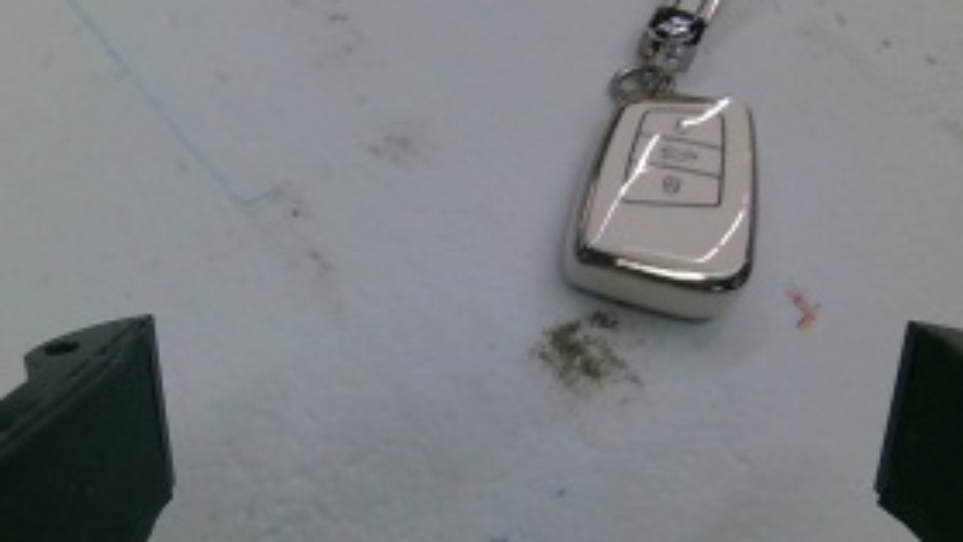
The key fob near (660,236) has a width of 4.0 centimeters.
